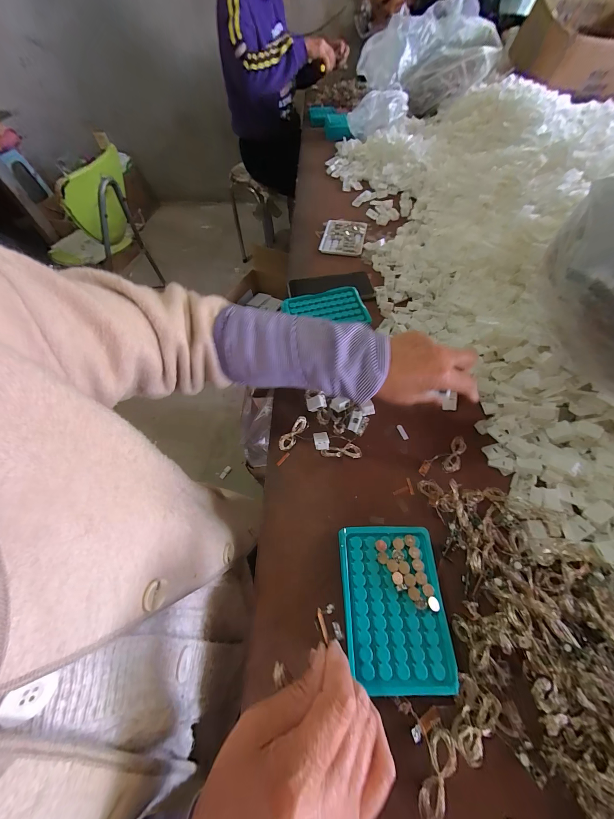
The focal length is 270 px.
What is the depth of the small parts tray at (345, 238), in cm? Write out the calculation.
Opposite edges: (320, 240), (364, 240)
Actual span ~ 10.4 cm
Apparent span = 364 - 320 = 44 px
Depth = focal length * actual span / apparent span = 270 * 10.4 / 44 = 63.8 cm
